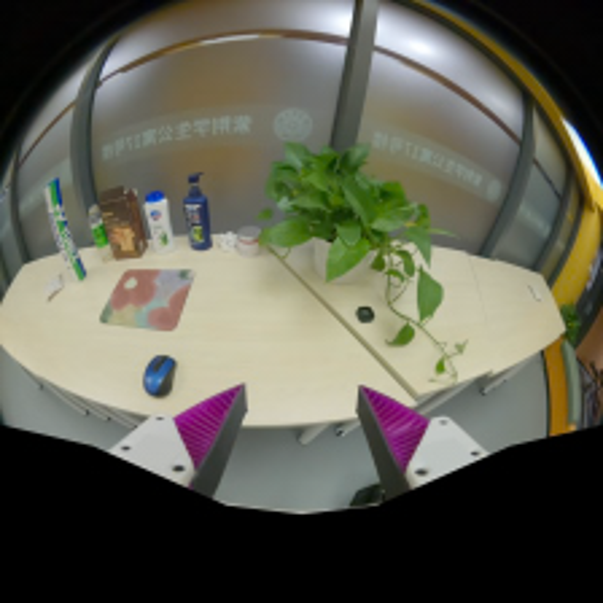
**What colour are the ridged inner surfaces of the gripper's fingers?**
The ridged inner surfaces are magenta-purple.

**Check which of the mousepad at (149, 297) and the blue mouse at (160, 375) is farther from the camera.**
mousepad

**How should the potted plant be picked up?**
Hold the pot, not the leaves or vines.

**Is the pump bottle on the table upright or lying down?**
Standing upright.

